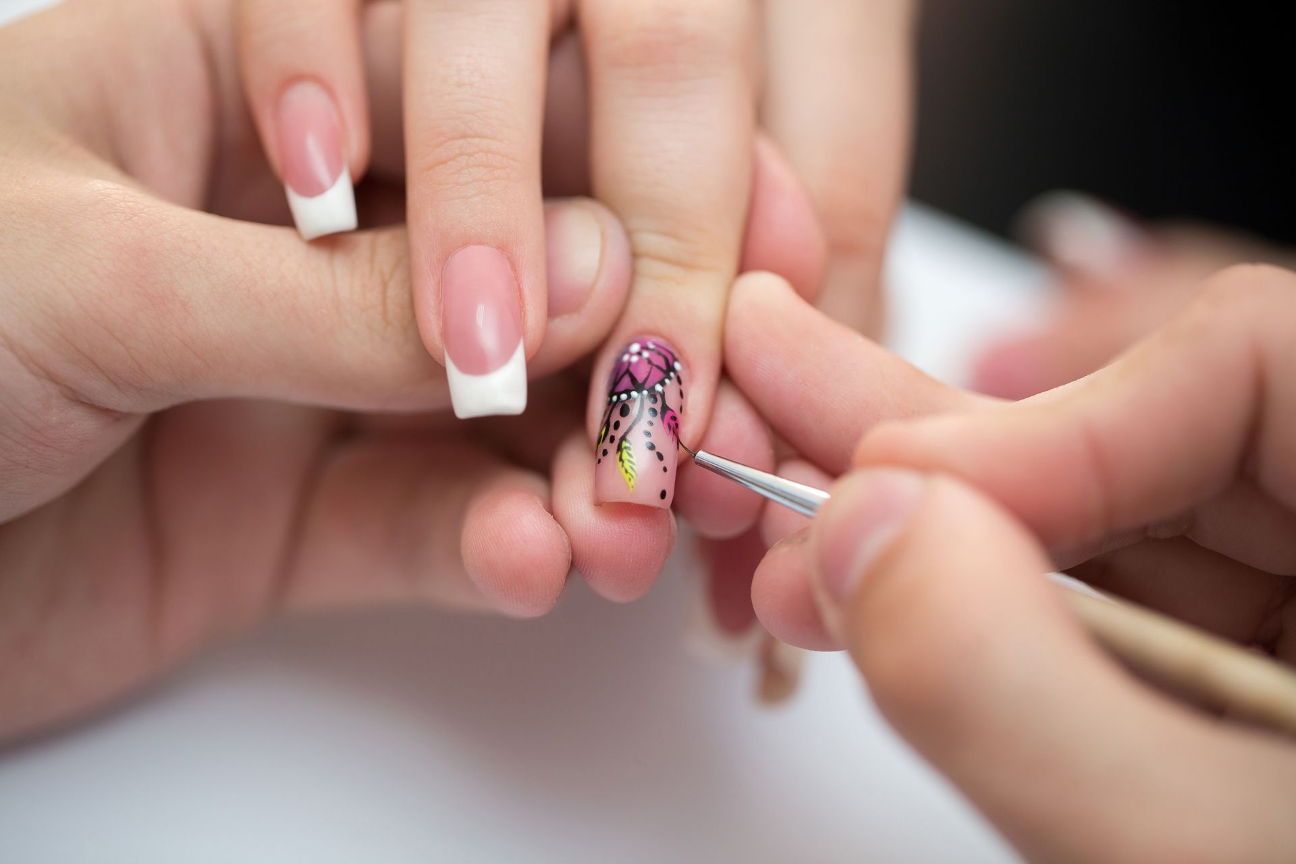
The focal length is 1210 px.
**Question:** Ignore everything else; how wide is the painted nail near [482, 333]?
**Answer:** Approximately 1.0 cm.

**Question:** How long is the painted nail near [482, 333] physically?
**Answer:** Approximately 2.1 cm.

